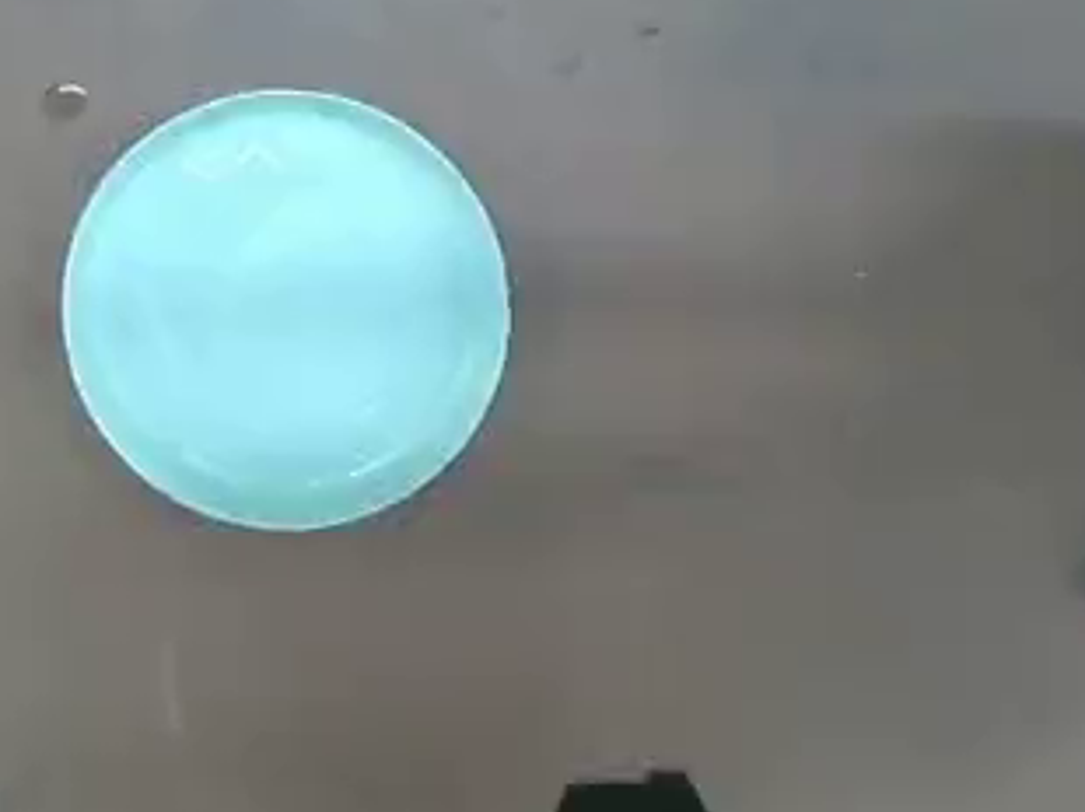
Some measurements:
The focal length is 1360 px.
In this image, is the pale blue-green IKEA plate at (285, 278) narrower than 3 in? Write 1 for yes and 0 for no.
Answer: 0
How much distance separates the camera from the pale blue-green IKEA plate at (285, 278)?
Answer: Approx. 57.1 cm
